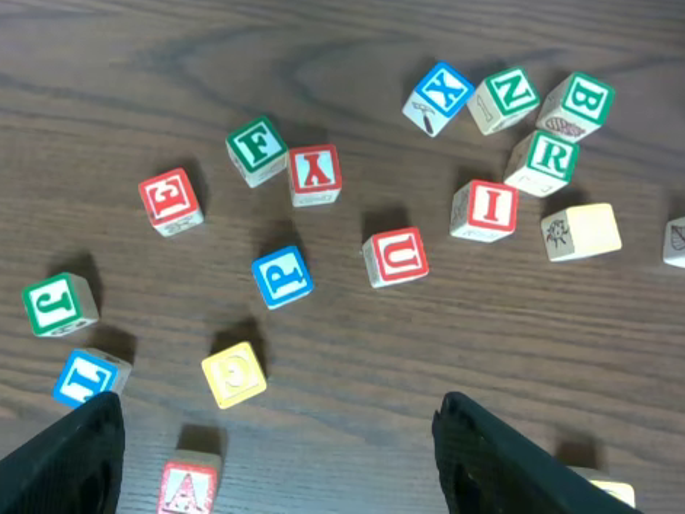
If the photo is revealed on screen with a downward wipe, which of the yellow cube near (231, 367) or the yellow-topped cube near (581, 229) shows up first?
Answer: The yellow-topped cube.
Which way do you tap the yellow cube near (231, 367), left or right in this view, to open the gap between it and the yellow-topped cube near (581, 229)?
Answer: Left.
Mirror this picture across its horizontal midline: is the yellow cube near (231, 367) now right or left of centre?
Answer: Left.
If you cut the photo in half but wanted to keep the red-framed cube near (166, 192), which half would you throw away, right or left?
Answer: Right.
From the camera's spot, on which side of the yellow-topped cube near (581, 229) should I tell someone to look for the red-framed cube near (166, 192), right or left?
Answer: Left.
